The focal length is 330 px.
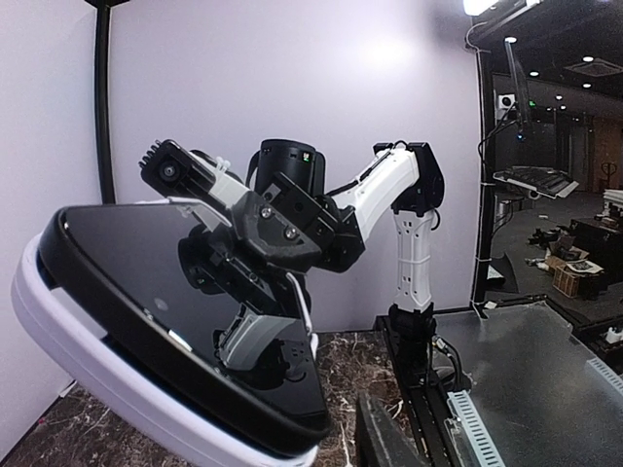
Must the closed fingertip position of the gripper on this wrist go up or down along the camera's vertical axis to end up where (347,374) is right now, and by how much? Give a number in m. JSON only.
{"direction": "down", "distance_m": 0.236}

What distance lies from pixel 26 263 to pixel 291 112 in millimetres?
774

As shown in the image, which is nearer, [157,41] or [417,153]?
[417,153]

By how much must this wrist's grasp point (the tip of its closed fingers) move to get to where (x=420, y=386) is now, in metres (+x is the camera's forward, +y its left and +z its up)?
(0.487, -0.224, -0.243)

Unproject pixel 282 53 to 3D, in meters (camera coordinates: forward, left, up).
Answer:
(0.727, 0.051, 0.435)

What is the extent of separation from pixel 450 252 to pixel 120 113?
0.97 m

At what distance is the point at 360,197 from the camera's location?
1.323ft

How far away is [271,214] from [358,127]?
61.5 centimetres

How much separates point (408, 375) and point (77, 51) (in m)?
1.10

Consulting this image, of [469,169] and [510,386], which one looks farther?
[469,169]

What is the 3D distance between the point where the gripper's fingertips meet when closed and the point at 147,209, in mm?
88

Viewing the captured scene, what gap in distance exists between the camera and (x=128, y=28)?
2.353ft

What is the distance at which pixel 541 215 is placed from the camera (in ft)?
14.00

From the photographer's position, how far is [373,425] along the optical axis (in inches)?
2.81

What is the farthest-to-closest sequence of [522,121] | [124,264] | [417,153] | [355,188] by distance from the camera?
[522,121], [417,153], [355,188], [124,264]

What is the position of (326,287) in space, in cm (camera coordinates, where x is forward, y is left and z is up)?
(86.8, -6.0, -13.9)

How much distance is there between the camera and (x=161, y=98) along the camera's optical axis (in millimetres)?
768

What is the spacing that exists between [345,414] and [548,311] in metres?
0.68

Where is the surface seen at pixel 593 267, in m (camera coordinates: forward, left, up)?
(2.345, -2.765, -0.312)

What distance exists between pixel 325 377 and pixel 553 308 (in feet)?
2.32

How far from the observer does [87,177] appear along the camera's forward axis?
74.6cm

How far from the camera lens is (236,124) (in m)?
0.78

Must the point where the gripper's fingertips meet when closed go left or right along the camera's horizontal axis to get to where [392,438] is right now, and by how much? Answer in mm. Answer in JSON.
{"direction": "right", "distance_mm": 18}

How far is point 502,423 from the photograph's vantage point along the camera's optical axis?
44.2 centimetres

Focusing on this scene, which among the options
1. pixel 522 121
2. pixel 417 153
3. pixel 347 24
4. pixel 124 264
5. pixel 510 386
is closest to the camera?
pixel 124 264

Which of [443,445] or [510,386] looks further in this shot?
[510,386]

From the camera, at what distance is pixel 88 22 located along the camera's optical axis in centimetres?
65.2
